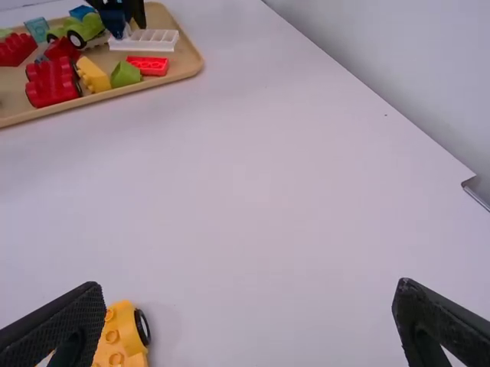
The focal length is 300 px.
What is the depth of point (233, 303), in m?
0.248
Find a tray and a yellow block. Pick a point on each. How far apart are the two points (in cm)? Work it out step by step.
Tray: pixel (186, 63), depth ≈ 46.1 cm
Yellow block: pixel (94, 78), depth ≈ 39.9 cm
Difference across the image ≈ 12.0 cm
Depth difference = 46.1 - 39.9 = 6.2 cm
Straight-line distance = √(difference across the image² + depth difference²) = √(12.0² + 6.2²) = 13.5 cm
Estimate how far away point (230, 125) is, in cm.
38.0
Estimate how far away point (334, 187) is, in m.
0.320
